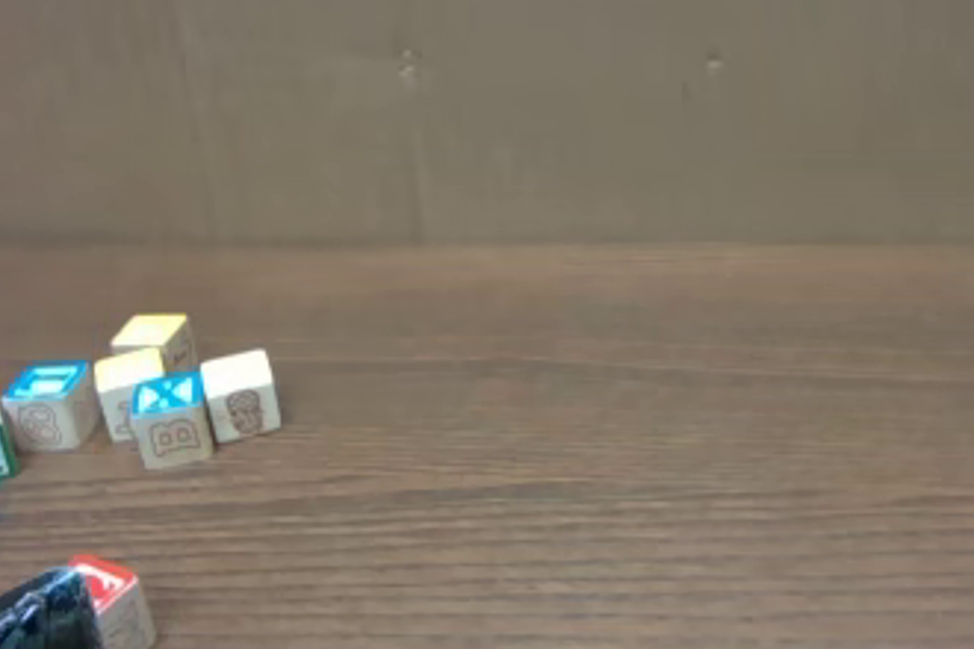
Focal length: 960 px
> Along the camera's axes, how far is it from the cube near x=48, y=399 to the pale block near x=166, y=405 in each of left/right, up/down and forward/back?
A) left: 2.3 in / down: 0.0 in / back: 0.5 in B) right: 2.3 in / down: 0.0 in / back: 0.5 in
B)
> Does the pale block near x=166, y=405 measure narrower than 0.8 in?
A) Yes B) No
B)
